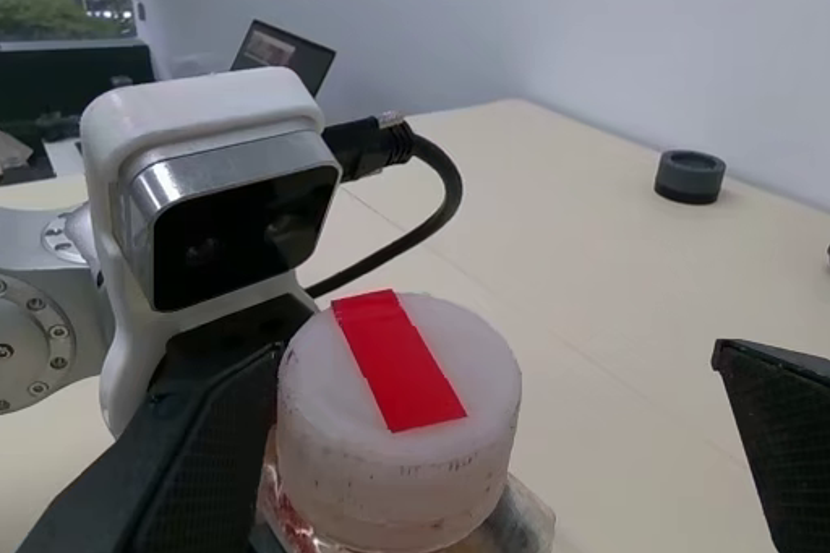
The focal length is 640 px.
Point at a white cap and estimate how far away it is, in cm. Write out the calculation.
Location: (376, 490)
Opposite edges: (277, 419), (513, 430)
Apparent size = sqrt((513 - 277)^2 + (430 - 419)^2) = 236 px
True size ≈ 3.6 cm
Depth = focal length * true size / apparent size = 640 * 3.6 / 236 = 9.8 cm
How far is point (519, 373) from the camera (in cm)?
10.2
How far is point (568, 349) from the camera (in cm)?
39.4
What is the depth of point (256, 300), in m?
0.156
